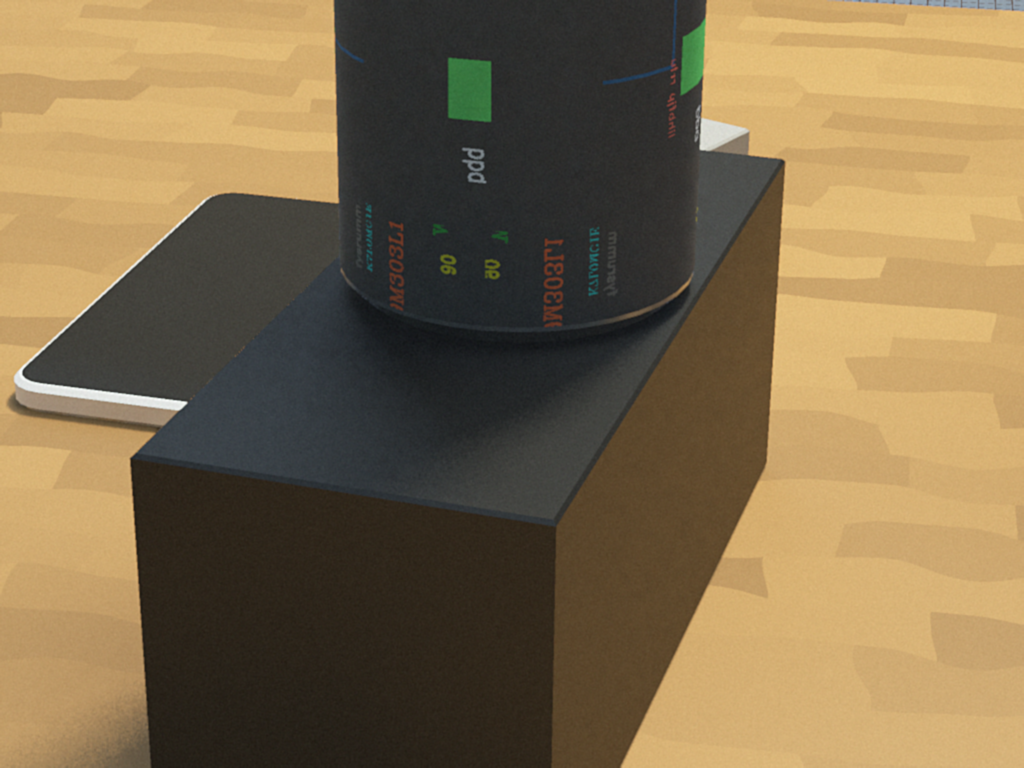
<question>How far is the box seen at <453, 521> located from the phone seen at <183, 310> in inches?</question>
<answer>10.9 inches</answer>
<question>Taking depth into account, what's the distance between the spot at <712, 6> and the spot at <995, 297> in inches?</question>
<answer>12.4 inches</answer>
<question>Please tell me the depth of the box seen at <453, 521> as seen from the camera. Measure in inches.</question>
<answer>15.7 inches</answer>
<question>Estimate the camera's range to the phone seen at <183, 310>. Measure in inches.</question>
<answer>25.9 inches</answer>
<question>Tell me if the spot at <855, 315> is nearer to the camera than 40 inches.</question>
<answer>yes</answer>
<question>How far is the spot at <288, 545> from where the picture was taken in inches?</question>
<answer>16.2 inches</answer>
